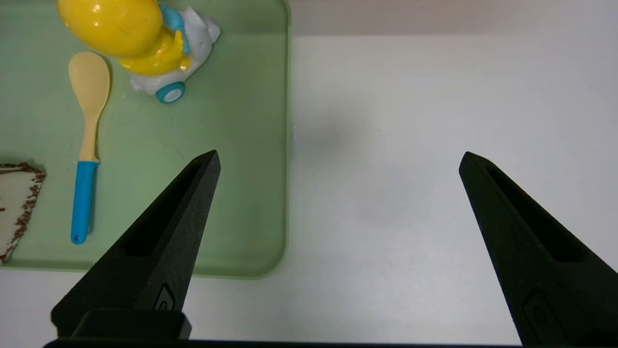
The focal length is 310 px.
By my estimate, the tray at x=231, y=144 is 11.6 inches from the camera.
Of the pair the point at x=194, y=212 and the point at x=452, y=334, the one farther out is the point at x=452, y=334.
By my estimate, the point at x=440, y=187 is 11.0 inches from the camera.
The estimated depth of the point at x=369, y=165 from the camera is 11.2 inches.
